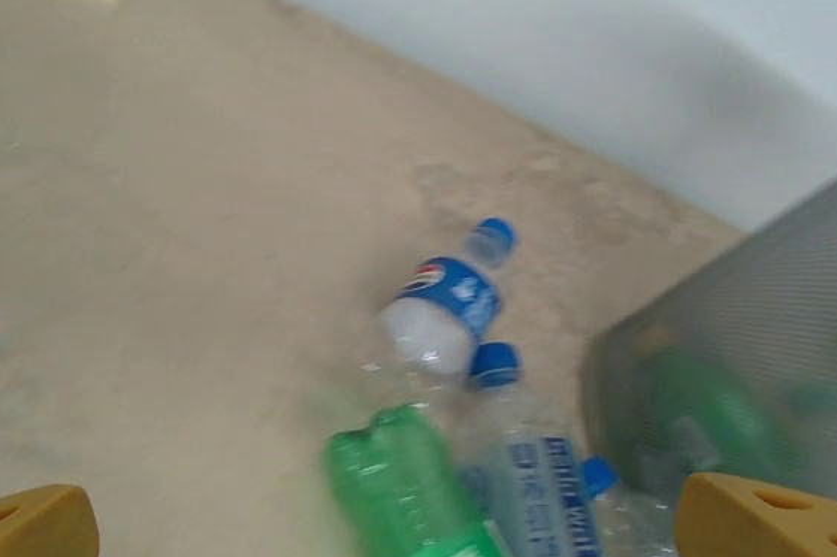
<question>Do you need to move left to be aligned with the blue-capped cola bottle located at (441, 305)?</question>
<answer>No.</answer>
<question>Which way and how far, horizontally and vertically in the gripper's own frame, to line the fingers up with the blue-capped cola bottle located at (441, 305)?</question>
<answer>Move 3.5 centimeters right and 7.7 centimeters down.</answer>
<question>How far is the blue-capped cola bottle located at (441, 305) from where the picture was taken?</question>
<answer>It's roughly 32.7 centimeters from the lens.</answer>
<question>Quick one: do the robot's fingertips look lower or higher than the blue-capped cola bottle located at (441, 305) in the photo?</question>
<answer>The robot's fingertips are lower in the photo.</answer>
